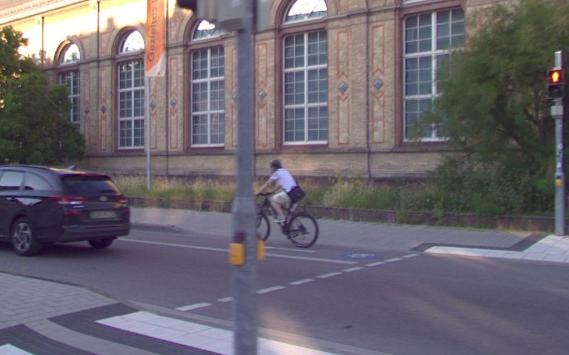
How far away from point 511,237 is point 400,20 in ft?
34.9

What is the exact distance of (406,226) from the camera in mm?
14233

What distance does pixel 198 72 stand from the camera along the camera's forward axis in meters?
26.5

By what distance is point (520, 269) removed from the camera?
9.46 meters

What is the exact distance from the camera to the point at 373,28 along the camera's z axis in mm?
21366

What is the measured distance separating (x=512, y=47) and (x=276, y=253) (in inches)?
282

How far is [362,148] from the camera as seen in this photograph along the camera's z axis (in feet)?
71.0

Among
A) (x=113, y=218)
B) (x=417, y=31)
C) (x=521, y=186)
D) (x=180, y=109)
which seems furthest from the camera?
(x=180, y=109)

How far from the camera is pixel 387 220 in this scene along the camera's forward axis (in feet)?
48.8

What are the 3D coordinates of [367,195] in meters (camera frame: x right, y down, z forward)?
(2.02, 0.42, 15.62)

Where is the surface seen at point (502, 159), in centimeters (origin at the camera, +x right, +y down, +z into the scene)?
(475, -41, 1417)

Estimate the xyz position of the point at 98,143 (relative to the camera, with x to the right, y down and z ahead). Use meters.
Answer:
(-9.28, -1.62, 29.83)

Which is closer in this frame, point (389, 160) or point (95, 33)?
point (389, 160)

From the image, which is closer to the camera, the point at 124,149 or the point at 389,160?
the point at 389,160

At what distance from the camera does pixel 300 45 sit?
23.5 metres

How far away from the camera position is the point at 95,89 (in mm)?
29820

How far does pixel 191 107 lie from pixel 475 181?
15406 millimetres

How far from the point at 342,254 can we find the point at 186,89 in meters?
17.3

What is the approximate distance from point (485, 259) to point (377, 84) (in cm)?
1158

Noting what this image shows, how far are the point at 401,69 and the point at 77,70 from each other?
58.5ft

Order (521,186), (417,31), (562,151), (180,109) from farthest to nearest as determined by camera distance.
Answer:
1. (180,109)
2. (417,31)
3. (521,186)
4. (562,151)

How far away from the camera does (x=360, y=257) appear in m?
10.7
